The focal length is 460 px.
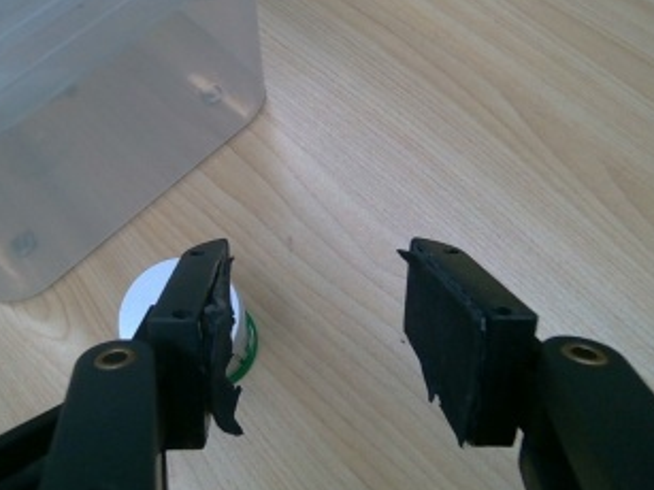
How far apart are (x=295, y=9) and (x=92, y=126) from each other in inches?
6.16

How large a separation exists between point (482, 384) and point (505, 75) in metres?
0.215

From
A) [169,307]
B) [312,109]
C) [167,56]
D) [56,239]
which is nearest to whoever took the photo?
[169,307]

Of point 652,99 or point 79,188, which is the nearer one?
point 79,188

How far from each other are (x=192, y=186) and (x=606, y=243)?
7.49 inches

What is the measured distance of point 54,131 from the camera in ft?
0.467

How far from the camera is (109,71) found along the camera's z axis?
0.143 meters

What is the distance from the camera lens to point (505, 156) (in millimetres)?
231

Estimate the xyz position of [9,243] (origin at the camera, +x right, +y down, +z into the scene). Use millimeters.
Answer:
(-121, 0, 164)

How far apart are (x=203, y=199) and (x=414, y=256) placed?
143 millimetres

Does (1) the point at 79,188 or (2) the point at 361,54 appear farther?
(2) the point at 361,54

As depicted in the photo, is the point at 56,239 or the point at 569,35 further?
the point at 569,35

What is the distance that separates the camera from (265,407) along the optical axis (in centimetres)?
18.7

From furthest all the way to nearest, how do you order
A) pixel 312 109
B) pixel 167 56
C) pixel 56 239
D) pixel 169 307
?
pixel 312 109, pixel 56 239, pixel 167 56, pixel 169 307

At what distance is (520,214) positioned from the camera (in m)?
0.221

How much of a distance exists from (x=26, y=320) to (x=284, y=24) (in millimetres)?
204

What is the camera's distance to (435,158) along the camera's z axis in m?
0.230

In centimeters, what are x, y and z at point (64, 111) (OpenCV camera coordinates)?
(-8.4, -4.3, 14.0)

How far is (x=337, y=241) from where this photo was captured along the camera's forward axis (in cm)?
21.3

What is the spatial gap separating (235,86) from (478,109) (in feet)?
0.401

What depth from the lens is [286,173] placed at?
0.225m

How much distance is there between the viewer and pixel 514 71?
25.0 centimetres

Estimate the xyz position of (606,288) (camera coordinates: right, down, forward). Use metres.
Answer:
(0.118, 0.019, 0.209)
